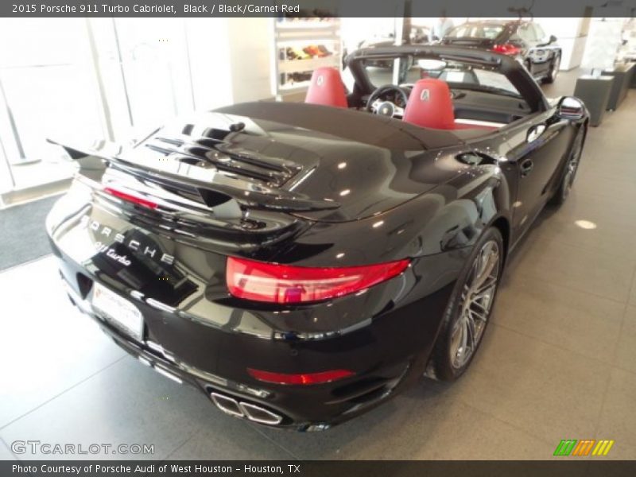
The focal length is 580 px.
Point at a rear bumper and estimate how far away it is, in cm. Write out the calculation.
Position in the image: (257, 329)
Edges: (63, 278), (425, 361)
Size in the image = sqrt((425 - 63)^2 + (361 - 278)^2) = 371 px
True size: about 125.6 cm
Distance from the camera = focal length * true size / size in the image = 580 * 125.6 / 371 = 196.4 cm
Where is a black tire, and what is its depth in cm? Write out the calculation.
Position in the image: (459, 314)
Edges: (440, 379), (493, 226)
Size in the image = sqrt((493 - 440)^2 + (379 - 226)^2) = 162 px
True size: about 66.5 cm
Distance from the camera = focal length * true size / size in the image = 580 * 66.5 / 162 = 238.1 cm
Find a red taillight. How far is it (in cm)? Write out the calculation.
Position in the image: (302, 279)
Edges: (227, 282), (402, 271)
Size in the image = sqrt((402 - 227)^2 + (282 - 271)^2) = 175 px
True size: about 55.9 cm
Distance from the camera = focal length * true size / size in the image = 580 * 55.9 / 175 = 185.3 cm
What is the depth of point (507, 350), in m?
2.928
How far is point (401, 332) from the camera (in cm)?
203.0
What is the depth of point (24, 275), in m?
3.655
